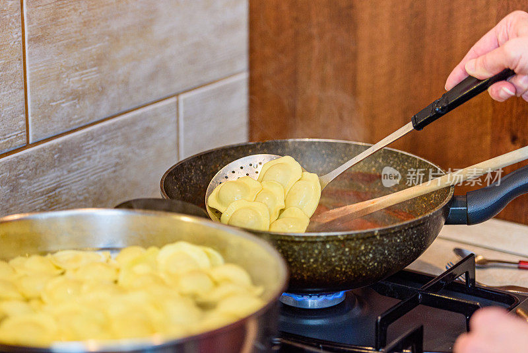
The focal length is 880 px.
If I drew a straight line from the frying pan rim at pixel (328, 233) to the dumpling at pixel (75, 258), how long would it be?
approx. 23.4 cm
Estimate, in the real 3D scene, the distance from the pile of dumplings at pixel (269, 198) to the point at (376, 86).
approx. 36.8 cm
Calculate the distance from the point at (268, 53) to the point at (20, 260).
approx. 66.7 cm
Judging by depth only, is the dumpling at pixel (75, 258) nearer to the viewer than the pile of dumplings at pixel (269, 198)? Answer yes or no.
yes
Give the depth of the frying pan rim at pixel (328, 233) relative to the camera.
approx. 82.7 cm
